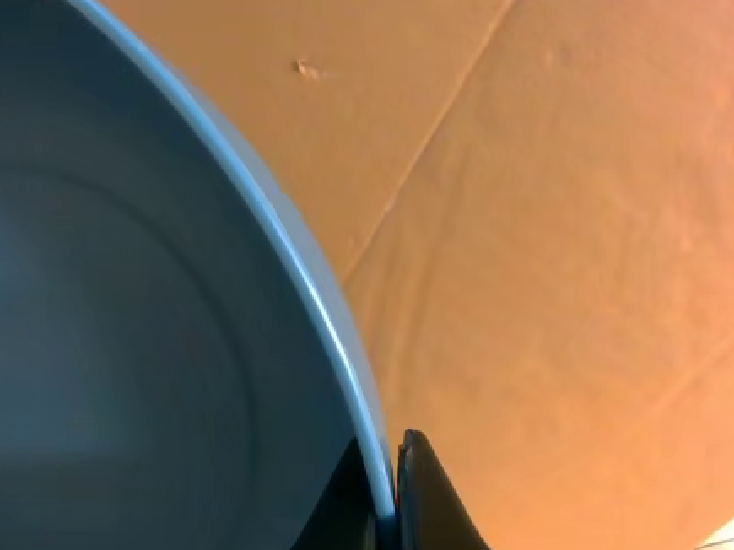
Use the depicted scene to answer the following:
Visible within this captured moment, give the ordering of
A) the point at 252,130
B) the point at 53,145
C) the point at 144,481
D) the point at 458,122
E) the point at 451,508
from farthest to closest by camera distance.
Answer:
1. the point at 252,130
2. the point at 458,122
3. the point at 144,481
4. the point at 53,145
5. the point at 451,508

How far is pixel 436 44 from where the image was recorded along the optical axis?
38.7cm

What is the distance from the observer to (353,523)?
0.06m

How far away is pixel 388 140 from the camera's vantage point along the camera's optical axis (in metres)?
0.42

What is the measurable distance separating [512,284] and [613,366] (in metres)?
0.11

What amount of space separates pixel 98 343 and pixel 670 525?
1.793ft

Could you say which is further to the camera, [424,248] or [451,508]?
[424,248]

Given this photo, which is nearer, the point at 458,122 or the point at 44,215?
the point at 44,215

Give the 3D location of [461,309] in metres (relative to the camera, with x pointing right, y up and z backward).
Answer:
(0.080, -0.029, -0.462)

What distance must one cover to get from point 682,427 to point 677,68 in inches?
11.58

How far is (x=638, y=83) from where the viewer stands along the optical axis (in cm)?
36.8

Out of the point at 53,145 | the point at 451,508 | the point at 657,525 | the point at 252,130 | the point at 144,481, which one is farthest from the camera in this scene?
the point at 657,525

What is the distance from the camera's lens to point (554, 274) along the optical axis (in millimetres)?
432

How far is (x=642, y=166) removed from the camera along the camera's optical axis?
387mm

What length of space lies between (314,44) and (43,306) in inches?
12.61

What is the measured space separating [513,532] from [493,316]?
241mm

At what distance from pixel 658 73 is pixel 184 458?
1.233 ft

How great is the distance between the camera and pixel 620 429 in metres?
0.47

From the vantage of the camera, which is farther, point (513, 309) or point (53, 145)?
point (513, 309)

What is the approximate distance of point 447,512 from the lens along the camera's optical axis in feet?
0.21

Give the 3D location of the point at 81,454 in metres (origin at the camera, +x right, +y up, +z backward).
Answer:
(-0.079, -0.050, -0.152)

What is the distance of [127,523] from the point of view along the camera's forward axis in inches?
5.98

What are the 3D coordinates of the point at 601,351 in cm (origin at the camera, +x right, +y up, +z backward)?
(19.5, -6.4, -44.9)
